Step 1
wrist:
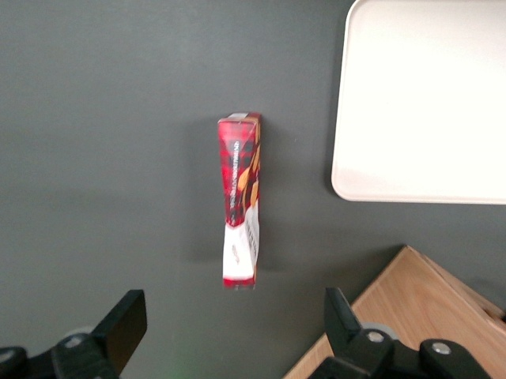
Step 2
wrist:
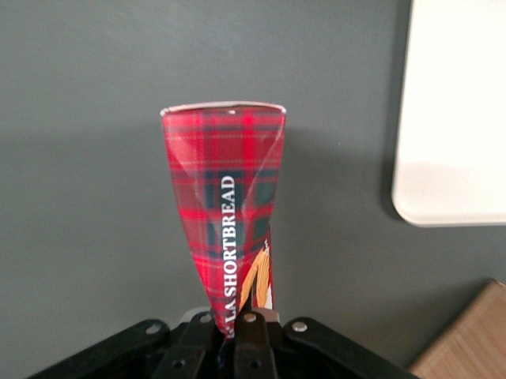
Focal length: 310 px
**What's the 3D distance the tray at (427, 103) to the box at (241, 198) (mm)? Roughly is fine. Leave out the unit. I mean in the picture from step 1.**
280

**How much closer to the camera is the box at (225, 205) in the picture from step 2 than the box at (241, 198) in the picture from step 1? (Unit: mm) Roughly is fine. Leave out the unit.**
241

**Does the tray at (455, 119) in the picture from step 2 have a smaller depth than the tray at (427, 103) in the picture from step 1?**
Yes.

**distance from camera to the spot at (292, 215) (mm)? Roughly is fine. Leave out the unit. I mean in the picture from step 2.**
322

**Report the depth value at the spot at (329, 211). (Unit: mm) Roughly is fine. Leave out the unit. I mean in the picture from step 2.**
320

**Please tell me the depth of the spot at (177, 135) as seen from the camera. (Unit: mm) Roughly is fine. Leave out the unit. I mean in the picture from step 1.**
428

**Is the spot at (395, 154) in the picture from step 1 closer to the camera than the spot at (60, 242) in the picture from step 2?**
No.

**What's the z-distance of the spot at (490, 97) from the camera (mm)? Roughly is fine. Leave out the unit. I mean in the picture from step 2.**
283

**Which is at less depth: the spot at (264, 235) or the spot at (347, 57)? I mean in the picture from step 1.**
spot at (347, 57)

